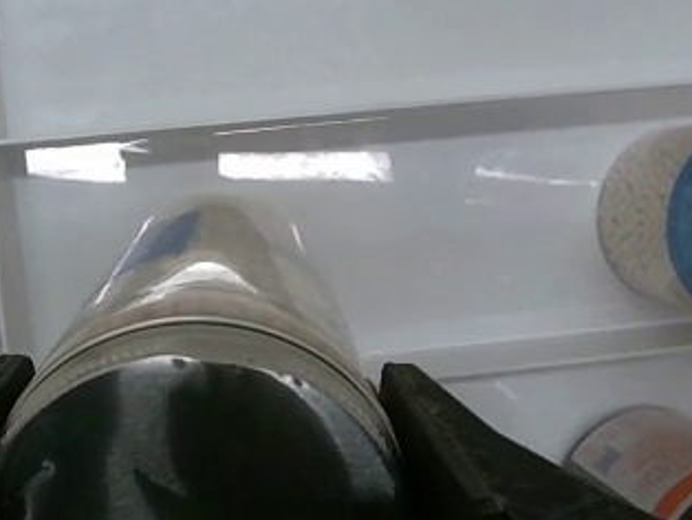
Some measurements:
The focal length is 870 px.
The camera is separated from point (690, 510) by 24.1 cm.
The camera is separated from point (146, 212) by 27.0 cm.
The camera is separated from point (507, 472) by 9.6 cm.
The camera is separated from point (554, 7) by 29.0 cm.
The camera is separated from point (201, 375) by 10.1 cm.
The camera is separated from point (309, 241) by 28.1 cm.
